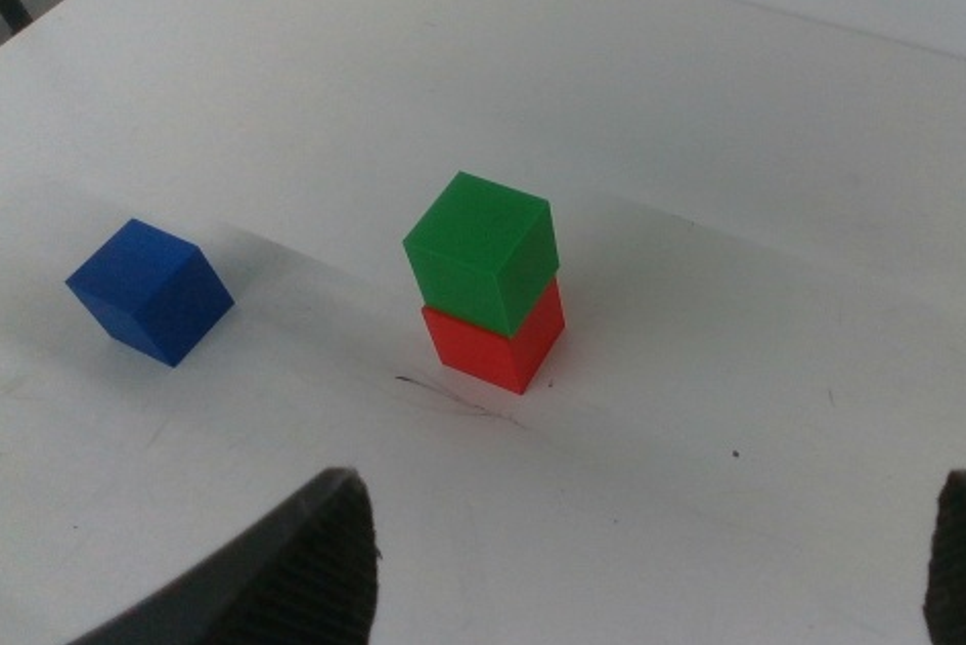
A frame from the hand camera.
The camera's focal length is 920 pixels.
**Question:** Tell me the distance from the viewpoint to the blue cube @ (148, 287).
**Answer:** Roughly 47.7 cm

**Question:** From the jaws, how far left or right is the green cube @ (479, 242)?
**Answer:** Left: 6.4 cm

**Question:** Report the distance the green cube @ (479, 242) lies ahead of the fingertips along the gripper's heading.
**Answer:** Roughly 29.2 cm

**Question:** Left or right of the claw is the blue cube @ (148, 287)?
**Answer:** Left

